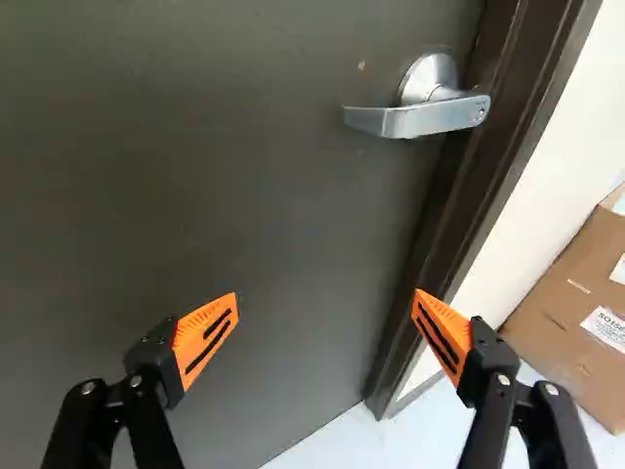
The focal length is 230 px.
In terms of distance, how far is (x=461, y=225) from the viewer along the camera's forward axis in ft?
1.16

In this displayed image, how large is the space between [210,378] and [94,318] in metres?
0.19

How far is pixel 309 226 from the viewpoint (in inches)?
11.30

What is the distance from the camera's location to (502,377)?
107mm

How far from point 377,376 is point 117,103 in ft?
2.77

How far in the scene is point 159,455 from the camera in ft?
0.25

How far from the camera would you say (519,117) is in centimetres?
25.6

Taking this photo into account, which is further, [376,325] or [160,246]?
[376,325]

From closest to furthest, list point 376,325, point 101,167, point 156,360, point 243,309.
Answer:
point 156,360 → point 101,167 → point 243,309 → point 376,325

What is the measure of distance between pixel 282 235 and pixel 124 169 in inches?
5.94

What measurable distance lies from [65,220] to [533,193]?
62.0 cm

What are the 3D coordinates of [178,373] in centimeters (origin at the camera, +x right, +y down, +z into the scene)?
(-7.2, 6.6, 11.7)

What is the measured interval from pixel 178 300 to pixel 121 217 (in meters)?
0.10

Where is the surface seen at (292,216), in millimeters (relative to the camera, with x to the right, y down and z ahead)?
(-32, -31, 266)

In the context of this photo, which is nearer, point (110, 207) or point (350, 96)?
point (110, 207)

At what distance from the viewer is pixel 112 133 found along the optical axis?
157 mm

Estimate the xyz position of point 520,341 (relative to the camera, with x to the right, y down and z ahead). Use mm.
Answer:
(928, 454, 1061)

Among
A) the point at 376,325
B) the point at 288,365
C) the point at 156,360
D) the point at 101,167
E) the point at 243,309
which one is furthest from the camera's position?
the point at 376,325

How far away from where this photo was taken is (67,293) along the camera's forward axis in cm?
19.1

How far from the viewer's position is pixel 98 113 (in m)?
0.15

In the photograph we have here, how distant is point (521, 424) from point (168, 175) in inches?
10.51

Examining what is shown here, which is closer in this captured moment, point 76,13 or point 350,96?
point 76,13

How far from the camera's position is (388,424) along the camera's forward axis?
872 mm
